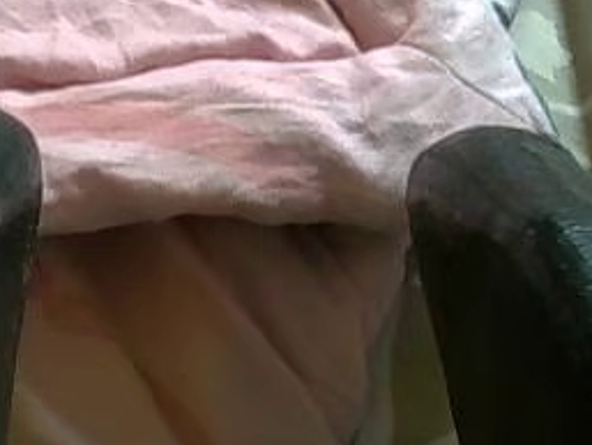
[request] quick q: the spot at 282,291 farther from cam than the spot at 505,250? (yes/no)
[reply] yes
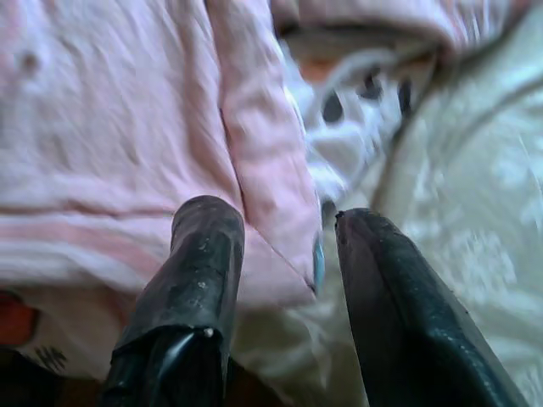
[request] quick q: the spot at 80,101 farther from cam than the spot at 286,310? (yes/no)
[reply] no
